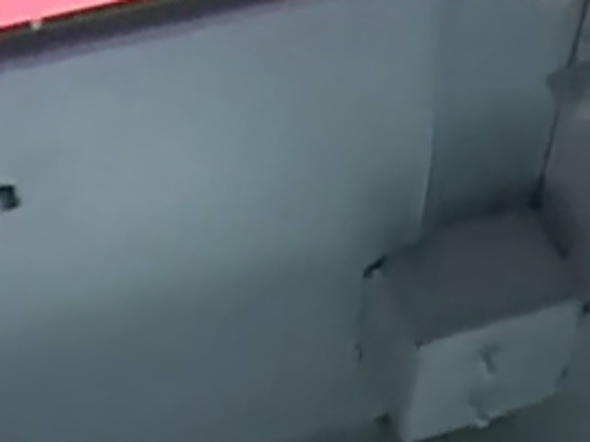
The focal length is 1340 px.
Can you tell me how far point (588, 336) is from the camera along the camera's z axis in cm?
49.6

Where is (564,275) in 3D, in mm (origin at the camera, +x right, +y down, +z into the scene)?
(98, 20, 493)

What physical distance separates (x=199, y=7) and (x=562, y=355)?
8.82 inches

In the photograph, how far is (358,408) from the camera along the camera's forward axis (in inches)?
22.22

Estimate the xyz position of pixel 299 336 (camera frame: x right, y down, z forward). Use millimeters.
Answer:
(2, 46, 535)

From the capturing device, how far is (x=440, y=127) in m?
0.445

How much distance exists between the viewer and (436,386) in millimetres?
507

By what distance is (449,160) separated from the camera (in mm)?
462

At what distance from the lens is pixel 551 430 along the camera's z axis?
55.8 centimetres

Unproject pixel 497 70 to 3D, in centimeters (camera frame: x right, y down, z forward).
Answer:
(6.6, -4.9, 44.2)

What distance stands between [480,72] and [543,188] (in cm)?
7.7

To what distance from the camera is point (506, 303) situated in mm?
489

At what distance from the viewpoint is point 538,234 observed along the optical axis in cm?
49.9

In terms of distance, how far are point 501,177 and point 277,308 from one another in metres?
0.101

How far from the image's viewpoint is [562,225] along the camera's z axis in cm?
49.4
